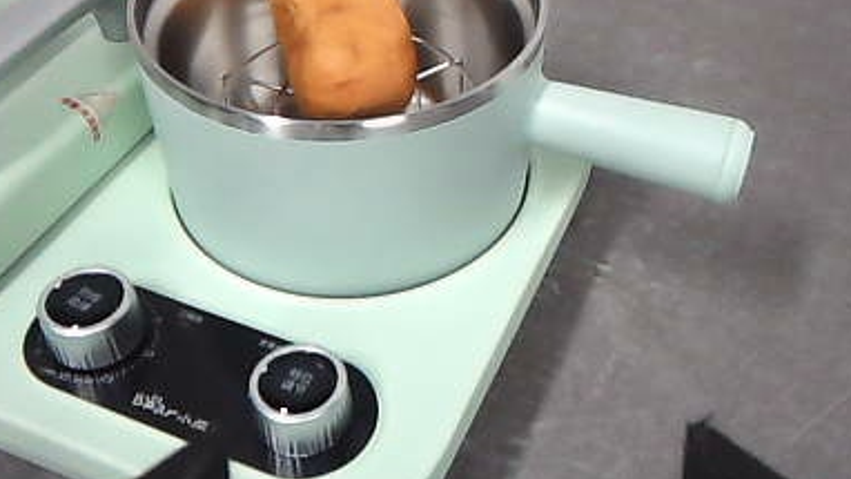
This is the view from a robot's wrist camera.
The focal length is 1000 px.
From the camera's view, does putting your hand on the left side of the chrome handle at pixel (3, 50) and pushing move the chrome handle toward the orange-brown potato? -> yes
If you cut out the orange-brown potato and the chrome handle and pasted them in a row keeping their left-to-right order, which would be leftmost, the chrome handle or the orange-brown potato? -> the chrome handle
